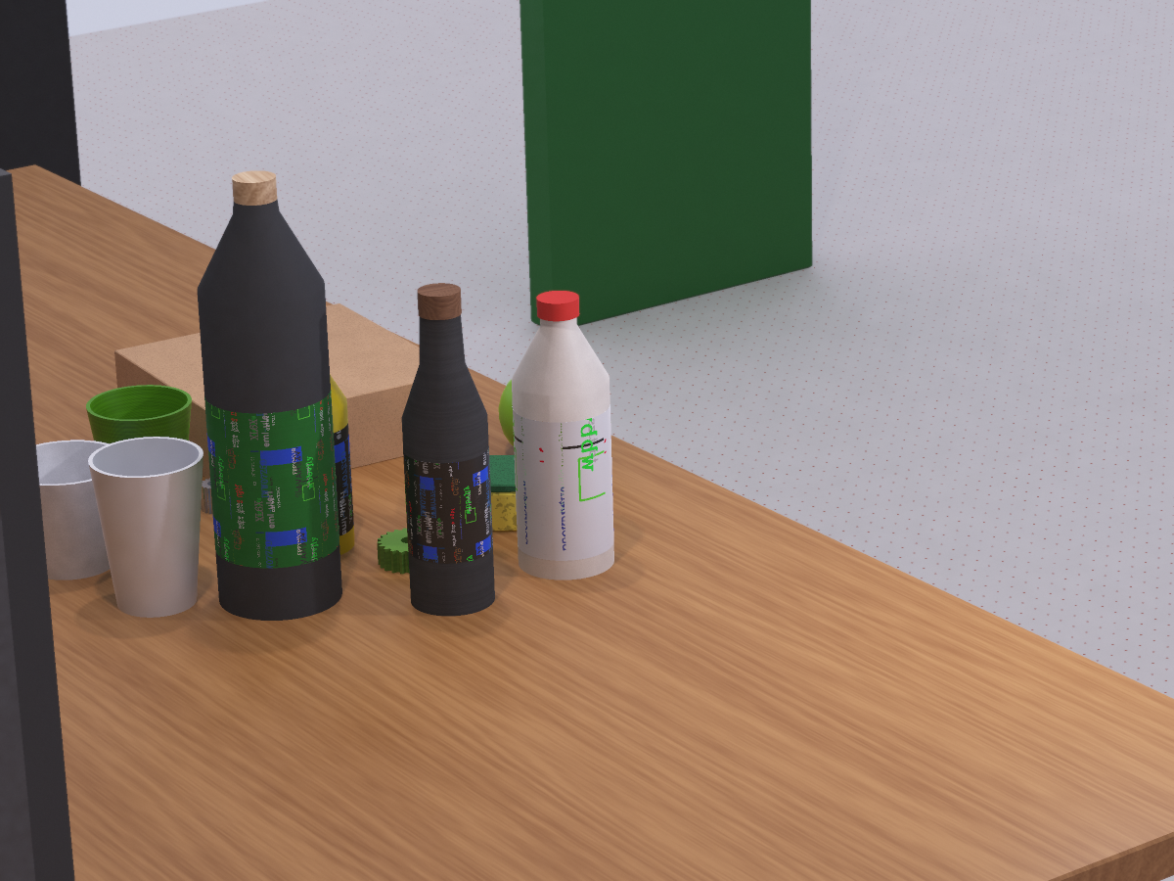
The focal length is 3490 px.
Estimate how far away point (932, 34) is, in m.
7.28
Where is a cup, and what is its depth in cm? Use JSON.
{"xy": [151, 521], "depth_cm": 242.8}
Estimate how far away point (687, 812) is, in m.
2.15
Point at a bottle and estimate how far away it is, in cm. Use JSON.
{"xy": [563, 449], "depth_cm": 247.0}
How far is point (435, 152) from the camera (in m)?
6.55
